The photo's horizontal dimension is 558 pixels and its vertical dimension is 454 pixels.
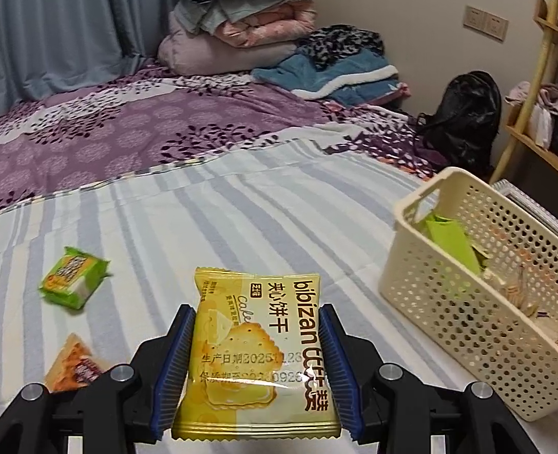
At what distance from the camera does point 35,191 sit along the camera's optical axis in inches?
21.64

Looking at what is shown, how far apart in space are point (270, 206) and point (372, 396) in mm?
397

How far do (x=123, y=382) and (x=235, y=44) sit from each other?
4.385 feet

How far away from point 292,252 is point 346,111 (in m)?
0.817

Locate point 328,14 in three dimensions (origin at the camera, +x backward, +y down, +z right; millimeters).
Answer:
(-1327, -1073, 273)

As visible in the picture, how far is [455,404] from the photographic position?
0.063 m

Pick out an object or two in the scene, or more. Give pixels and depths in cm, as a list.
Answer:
- yellow cracker packet [254,353]: 9.7 cm
- orange snack pack [75,363]: 20.3 cm
- cream perforated basket [476,316]: 23.5 cm
- green snack pack [72,276]: 28.6 cm

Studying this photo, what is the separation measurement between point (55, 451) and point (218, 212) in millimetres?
399

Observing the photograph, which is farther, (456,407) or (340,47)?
(340,47)

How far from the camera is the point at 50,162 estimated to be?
636mm

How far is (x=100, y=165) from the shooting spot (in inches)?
25.59

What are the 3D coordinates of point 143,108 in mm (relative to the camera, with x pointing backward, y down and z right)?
(-918, -391, -437)

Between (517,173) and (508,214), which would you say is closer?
(508,214)

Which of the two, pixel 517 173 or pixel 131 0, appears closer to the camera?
pixel 517 173

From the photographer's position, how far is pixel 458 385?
0.248m

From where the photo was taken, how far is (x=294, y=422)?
83mm

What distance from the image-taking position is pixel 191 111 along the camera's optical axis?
3.020 ft

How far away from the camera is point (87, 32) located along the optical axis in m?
0.968
